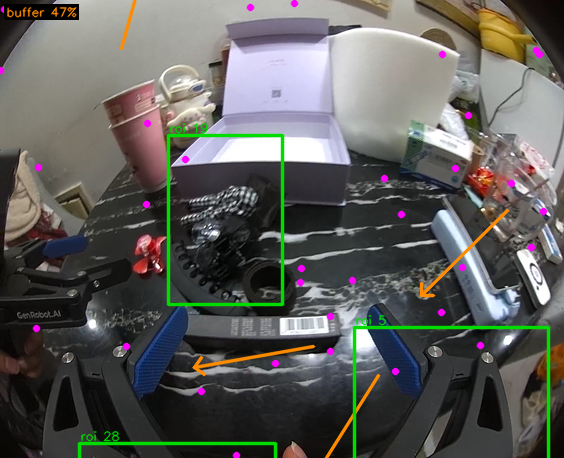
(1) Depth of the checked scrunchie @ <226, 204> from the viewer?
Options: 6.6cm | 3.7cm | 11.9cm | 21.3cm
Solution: 21.3cm
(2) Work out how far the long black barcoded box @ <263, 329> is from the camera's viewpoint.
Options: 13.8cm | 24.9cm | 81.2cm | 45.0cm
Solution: 13.8cm
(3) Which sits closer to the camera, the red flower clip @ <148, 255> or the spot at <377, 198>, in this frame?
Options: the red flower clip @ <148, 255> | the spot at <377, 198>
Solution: the red flower clip @ <148, 255>
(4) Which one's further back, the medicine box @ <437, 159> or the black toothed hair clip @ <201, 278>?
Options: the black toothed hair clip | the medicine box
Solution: the medicine box
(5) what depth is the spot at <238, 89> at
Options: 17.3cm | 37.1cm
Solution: 37.1cm
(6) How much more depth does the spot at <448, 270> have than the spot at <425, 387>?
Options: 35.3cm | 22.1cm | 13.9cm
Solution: 13.9cm
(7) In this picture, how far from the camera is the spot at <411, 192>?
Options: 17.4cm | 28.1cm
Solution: 28.1cm
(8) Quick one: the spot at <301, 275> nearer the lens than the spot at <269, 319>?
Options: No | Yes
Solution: No
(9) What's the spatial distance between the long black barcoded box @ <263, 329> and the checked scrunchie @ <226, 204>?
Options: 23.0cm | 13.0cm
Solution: 13.0cm
